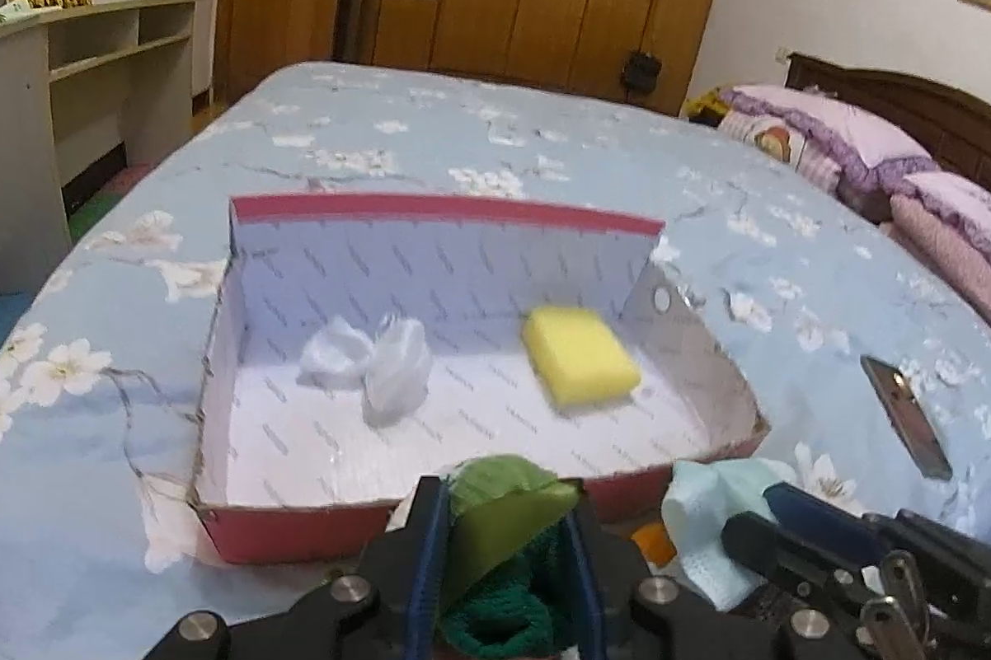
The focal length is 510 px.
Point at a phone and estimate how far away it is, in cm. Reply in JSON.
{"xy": [906, 415], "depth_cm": 39.4}
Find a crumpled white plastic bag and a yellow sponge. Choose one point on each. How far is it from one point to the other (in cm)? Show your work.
Crumpled white plastic bag: at (377, 362), depth ~ 26.3 cm
Yellow sponge: at (580, 357), depth ~ 30.0 cm
Offset in the image plane ~ 11.3 cm
Depth offset = 30.0 - 26.3 = 3.7 cm
Total distance = sqrt(offset in the image plane**2 + depth offset**2) = sqrt(11.3**2 + 3.7**2) = 11.9 cm
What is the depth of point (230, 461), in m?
0.22
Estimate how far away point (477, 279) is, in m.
0.33
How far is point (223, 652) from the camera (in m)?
0.06
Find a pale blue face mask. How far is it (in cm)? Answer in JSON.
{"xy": [698, 502], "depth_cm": 15.4}
